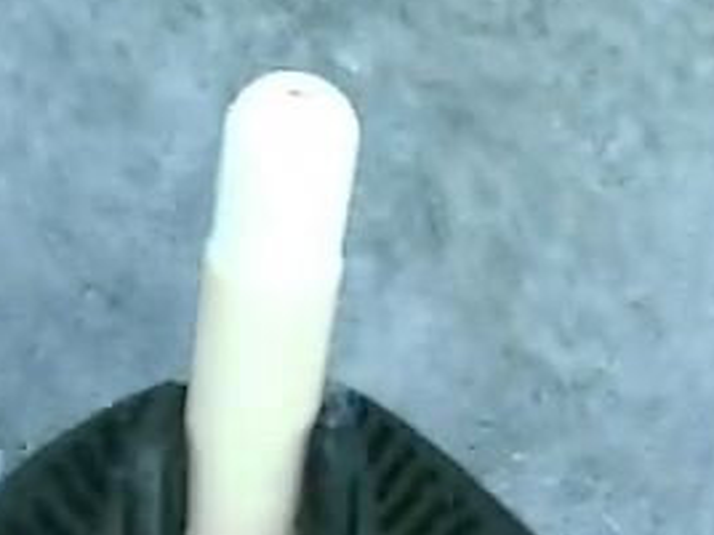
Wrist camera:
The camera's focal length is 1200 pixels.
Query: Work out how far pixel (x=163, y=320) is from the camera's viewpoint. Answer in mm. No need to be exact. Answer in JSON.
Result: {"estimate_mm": 194}
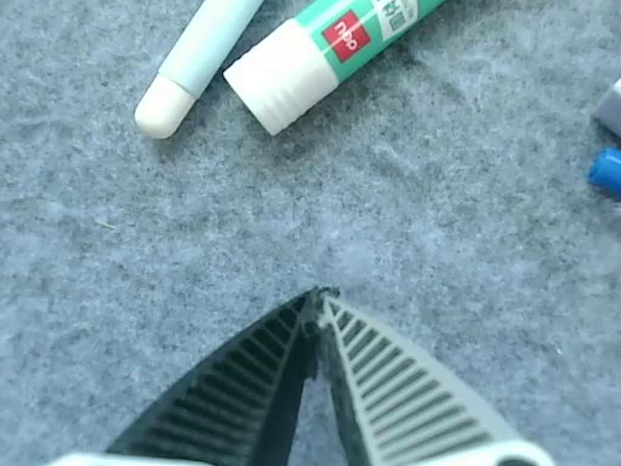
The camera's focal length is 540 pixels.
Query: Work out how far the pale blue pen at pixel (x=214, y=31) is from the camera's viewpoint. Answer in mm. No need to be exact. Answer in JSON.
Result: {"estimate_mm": 140}
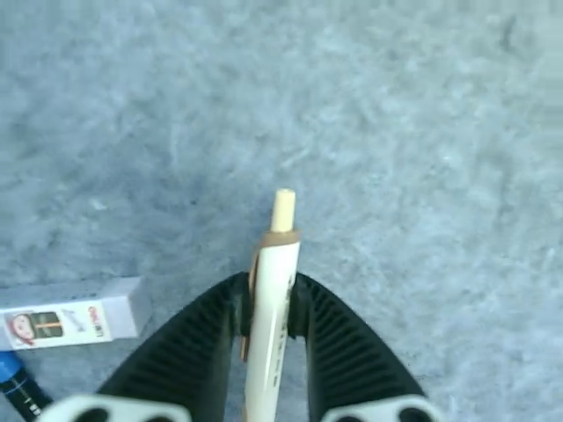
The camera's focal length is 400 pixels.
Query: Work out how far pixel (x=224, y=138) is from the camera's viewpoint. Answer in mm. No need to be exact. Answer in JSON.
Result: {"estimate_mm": 119}
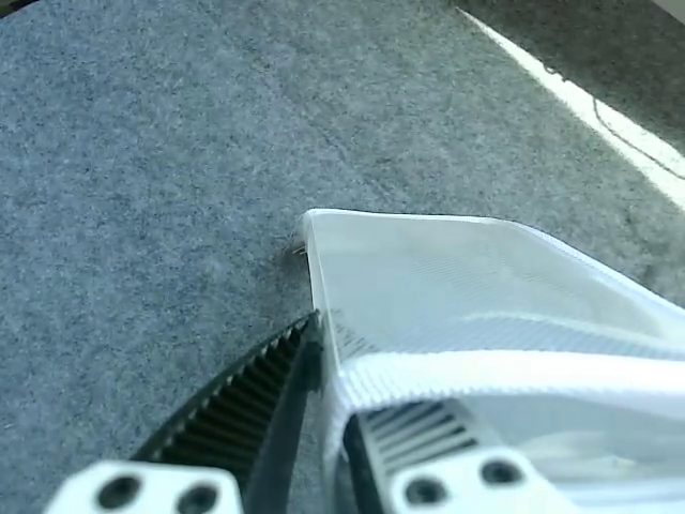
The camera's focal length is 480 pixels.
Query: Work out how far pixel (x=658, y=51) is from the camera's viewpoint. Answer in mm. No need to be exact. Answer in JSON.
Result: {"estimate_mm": 379}
